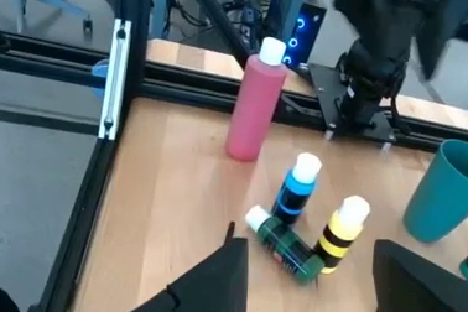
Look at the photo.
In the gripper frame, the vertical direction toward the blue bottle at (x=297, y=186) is down.
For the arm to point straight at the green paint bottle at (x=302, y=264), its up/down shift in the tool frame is 16.6 cm down.
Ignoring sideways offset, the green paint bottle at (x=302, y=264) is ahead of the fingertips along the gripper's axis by 26.9 cm.
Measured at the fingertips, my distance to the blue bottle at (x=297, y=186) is 32.6 cm.
